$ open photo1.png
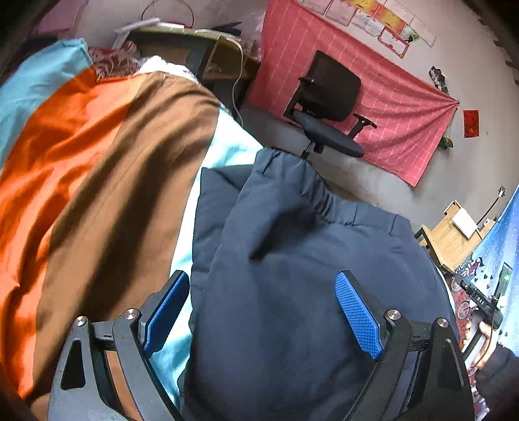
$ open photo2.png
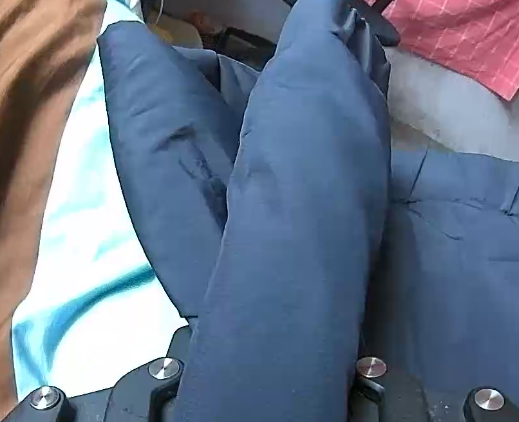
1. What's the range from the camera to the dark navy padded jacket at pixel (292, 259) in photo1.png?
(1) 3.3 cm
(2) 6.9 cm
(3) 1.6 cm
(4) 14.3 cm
(4)
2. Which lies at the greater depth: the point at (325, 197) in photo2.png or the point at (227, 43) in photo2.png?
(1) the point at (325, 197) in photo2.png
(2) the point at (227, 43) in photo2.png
(2)
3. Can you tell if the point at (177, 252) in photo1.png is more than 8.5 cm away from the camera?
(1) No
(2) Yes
(2)
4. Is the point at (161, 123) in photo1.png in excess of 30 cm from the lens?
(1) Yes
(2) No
(2)
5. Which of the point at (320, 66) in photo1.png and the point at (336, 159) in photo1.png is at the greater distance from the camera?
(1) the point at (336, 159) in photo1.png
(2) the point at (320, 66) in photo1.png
(1)
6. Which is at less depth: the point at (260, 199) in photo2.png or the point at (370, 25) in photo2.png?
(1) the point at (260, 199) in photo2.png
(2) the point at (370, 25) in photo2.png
(1)
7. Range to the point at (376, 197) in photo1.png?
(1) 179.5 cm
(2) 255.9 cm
(1)
